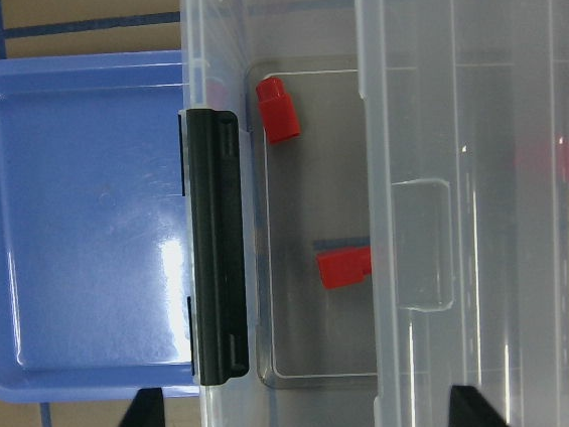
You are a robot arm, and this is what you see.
Input: how far the point at (52, 263) from the point at (357, 383)
Measure in centimeters. A rough figure will do. Say it as you would aloud.
Output: thirty-three centimetres
Input: how far the point at (122, 410) from the point at (131, 185)
Measure in centimeters. A rough figure will do. Say it as you would aloud.
Output: twenty-three centimetres
Input: how far the point at (146, 4) from the point at (138, 151)
Measure in centimeters. A rough figure will do. Say it as you would aloud.
Output: fourteen centimetres
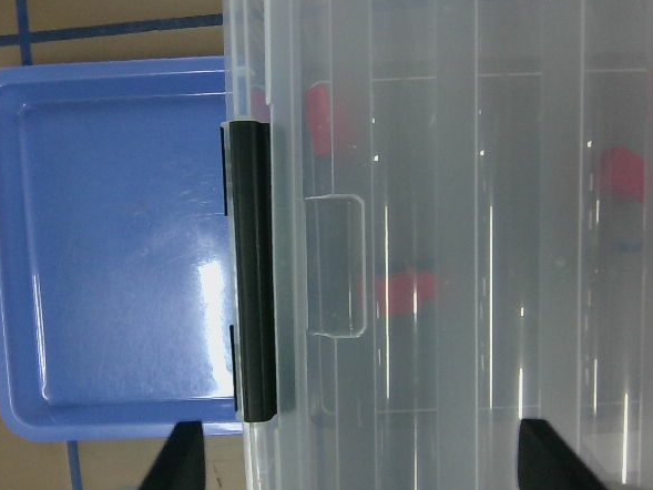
Input: how far the point at (254, 399) from the point at (199, 415)
Measure in centimeters. A rough figure will do. Say it as you would aloud.
Output: nineteen centimetres
Input: how far the point at (92, 167) from the point at (90, 465)
Measure in centimeters. A rough figure will do. Say it as you would aloud.
Output: twenty-eight centimetres
Input: how far the point at (114, 455) from the point at (69, 295)
Measure in centimeters. A rough figure will do. Say it as you would aloud.
Output: sixteen centimetres
